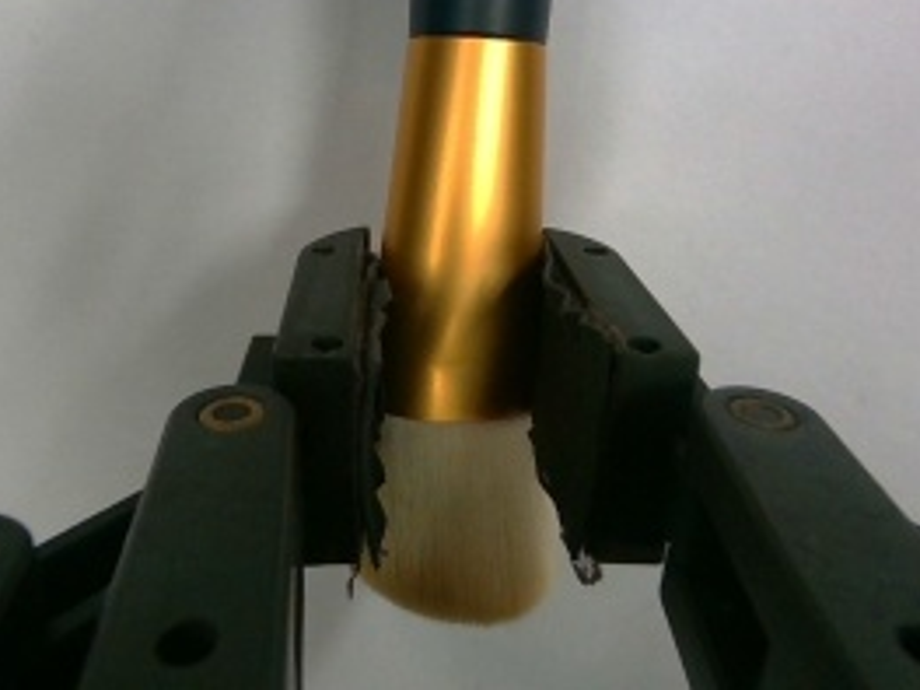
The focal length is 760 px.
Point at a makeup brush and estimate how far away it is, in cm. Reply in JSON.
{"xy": [460, 572], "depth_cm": 9.5}
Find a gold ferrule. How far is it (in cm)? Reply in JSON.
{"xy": [460, 239], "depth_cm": 9.3}
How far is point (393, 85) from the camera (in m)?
0.119
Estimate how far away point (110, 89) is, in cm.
12.2
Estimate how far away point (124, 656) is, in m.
0.048
